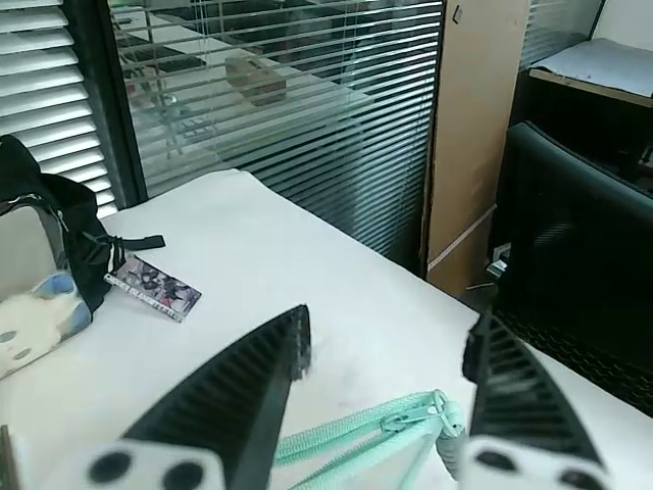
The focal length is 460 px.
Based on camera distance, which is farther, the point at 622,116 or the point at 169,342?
the point at 622,116

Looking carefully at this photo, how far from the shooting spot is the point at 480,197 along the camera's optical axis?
4.511 ft

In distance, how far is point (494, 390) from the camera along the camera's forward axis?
0.315 ft

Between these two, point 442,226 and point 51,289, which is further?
point 442,226

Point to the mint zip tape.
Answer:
(352, 434)

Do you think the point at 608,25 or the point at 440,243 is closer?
the point at 440,243

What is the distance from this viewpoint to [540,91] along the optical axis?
4.621 feet

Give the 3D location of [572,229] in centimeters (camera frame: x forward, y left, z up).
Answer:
(54.8, -28.0, 1.9)

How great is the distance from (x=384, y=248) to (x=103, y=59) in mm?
894

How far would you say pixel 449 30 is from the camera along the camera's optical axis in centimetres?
94.4

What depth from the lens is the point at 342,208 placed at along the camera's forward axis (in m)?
1.105

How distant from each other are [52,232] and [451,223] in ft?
3.428

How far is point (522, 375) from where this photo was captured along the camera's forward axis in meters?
0.101

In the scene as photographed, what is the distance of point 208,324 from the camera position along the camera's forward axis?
1.710 feet

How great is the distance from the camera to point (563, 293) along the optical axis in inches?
24.99

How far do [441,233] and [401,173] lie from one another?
204 mm

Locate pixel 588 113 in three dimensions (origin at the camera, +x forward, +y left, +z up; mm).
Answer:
(1401, -762, 398)

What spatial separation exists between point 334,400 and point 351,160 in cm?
68.9
